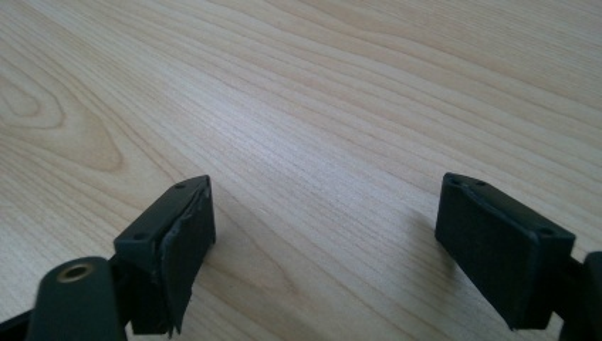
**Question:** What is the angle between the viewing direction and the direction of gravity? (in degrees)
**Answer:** 29

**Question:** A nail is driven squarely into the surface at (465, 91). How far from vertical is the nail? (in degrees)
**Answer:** 0

